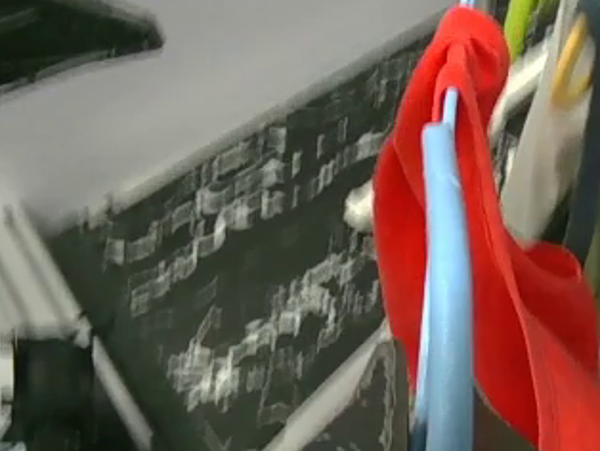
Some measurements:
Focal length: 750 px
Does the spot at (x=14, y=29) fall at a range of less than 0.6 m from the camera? Yes
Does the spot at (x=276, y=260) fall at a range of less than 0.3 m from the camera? No
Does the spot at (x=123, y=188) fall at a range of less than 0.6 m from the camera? No
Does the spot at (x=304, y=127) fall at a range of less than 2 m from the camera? Yes
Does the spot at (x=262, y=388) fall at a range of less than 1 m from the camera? Yes
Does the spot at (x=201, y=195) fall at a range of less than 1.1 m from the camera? Yes
